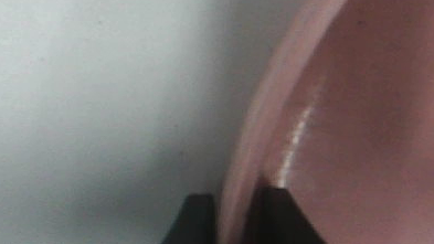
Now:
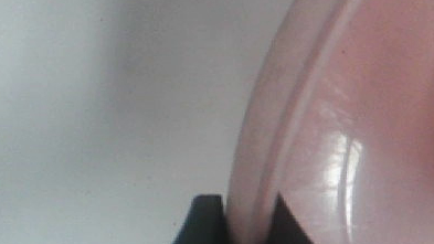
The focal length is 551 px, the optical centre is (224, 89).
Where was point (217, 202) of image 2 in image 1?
on the gripper
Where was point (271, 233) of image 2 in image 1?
on the gripper
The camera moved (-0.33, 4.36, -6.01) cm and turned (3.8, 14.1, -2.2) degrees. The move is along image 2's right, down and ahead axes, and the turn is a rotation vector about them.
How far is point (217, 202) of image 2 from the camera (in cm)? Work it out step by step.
Same point in image 1: it moves with the camera, so can't triangulate
Depth ~ 11.2 cm
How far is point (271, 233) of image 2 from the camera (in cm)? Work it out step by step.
Same point in image 1: it moves with the camera, so can't triangulate
Depth ~ 9.7 cm
